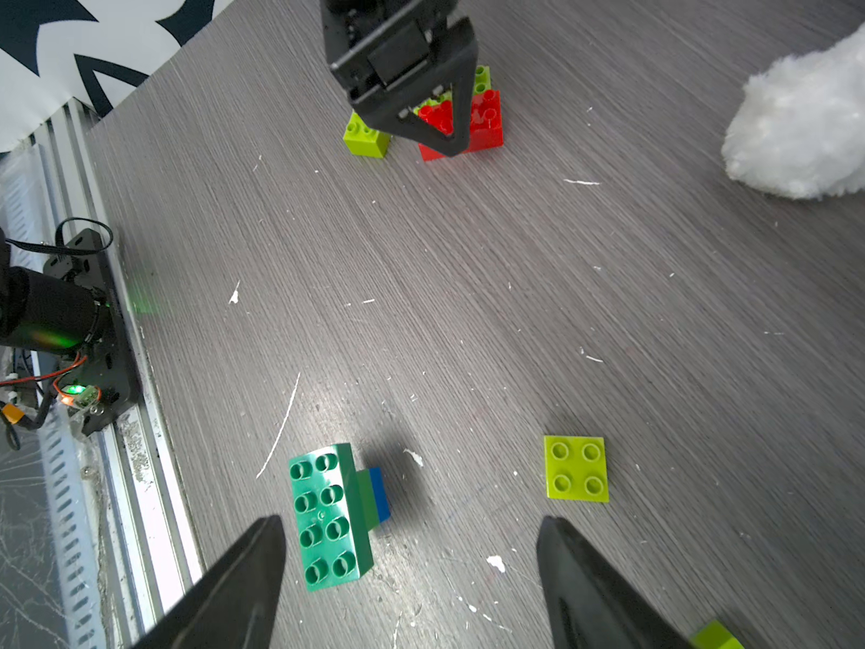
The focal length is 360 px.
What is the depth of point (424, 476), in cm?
24.2
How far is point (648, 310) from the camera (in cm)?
22.7
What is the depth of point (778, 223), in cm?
21.7
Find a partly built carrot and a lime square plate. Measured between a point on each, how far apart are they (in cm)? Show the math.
Partly built carrot: at (333, 517), depth ≈ 19.3 cm
Lime square plate: at (576, 468), depth ≈ 20.2 cm
Difference across the image ≈ 13.4 cm
Depth difference = 20.2 - 19.3 = 0.9 cm
Total distance = √(difference across the image² + depth difference²) = √(13.4² + 0.9²) = 13.4 cm
